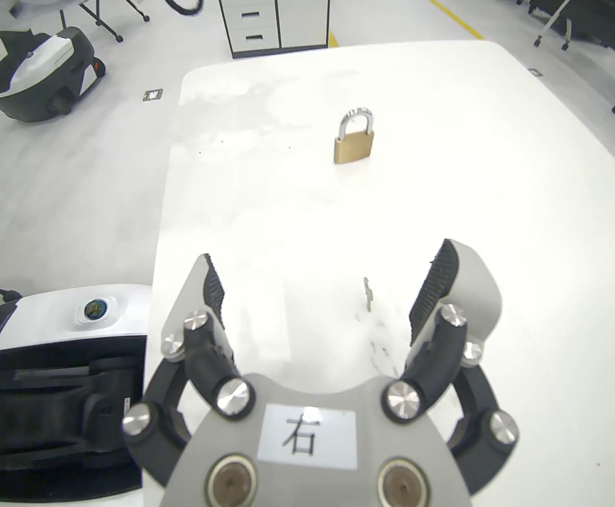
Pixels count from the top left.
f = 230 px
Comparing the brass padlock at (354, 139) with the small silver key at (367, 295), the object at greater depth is the brass padlock.
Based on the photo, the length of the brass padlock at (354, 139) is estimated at 2.3 in.
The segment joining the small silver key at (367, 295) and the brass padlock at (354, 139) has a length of 6.5 in.
